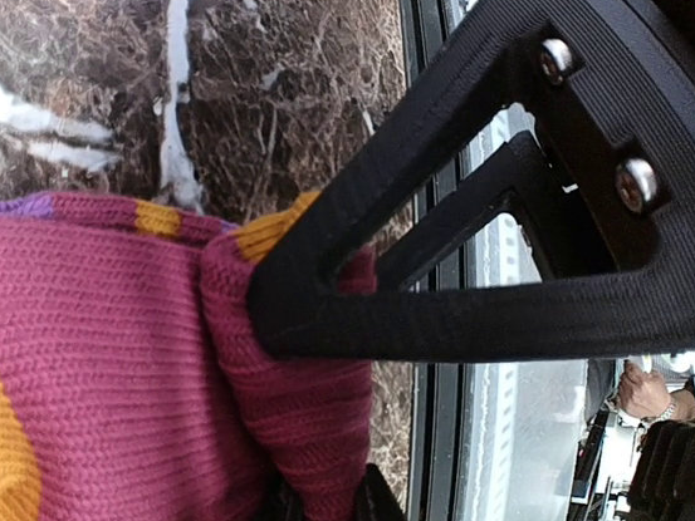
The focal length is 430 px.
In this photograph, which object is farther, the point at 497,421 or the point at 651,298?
the point at 497,421

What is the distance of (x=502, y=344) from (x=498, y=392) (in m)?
0.183

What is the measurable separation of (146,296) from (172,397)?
0.018 meters

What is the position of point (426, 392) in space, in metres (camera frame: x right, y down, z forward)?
(0.031, 0.051, 0.159)

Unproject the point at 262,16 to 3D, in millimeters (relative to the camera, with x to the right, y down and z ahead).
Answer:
(-22, -65, 101)

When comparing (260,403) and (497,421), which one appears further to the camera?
(497,421)

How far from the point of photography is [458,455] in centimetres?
18.7

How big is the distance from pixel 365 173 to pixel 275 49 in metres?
0.062

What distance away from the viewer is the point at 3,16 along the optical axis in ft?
0.166

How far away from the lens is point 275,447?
0.076 meters

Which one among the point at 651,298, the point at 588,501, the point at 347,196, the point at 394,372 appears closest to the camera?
the point at 651,298

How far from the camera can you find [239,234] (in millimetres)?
76

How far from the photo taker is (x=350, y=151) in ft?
0.421

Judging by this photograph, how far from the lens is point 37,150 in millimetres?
59

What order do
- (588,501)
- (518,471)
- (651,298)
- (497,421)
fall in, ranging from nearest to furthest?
(651,298) < (497,421) < (518,471) < (588,501)

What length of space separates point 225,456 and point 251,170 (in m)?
0.063

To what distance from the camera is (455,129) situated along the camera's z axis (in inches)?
2.48

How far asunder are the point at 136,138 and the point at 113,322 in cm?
3.7

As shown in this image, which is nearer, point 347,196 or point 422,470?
point 347,196

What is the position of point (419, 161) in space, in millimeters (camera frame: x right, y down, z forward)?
(11, -15, 64)

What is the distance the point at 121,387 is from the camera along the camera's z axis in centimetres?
5.8

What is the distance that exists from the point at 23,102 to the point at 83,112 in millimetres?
12

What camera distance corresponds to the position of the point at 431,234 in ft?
0.352
